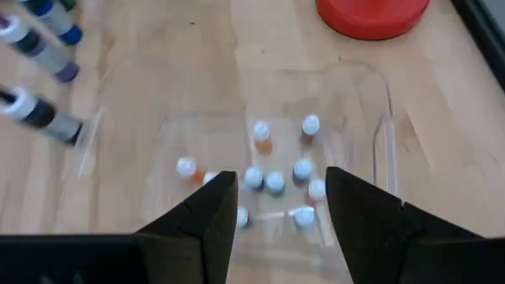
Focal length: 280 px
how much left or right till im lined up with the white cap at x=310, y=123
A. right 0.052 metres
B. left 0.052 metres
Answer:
A
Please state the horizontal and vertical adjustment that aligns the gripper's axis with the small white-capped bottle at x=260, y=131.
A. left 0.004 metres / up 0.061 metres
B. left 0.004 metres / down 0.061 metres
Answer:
B
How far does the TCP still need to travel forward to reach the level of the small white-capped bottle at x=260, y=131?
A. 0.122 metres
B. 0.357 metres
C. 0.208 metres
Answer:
C
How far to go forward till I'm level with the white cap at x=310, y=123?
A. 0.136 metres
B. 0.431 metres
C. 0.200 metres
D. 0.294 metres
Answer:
C
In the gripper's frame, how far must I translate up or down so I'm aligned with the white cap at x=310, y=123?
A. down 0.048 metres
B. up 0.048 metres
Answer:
A
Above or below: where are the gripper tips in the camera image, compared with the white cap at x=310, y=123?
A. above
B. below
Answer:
B
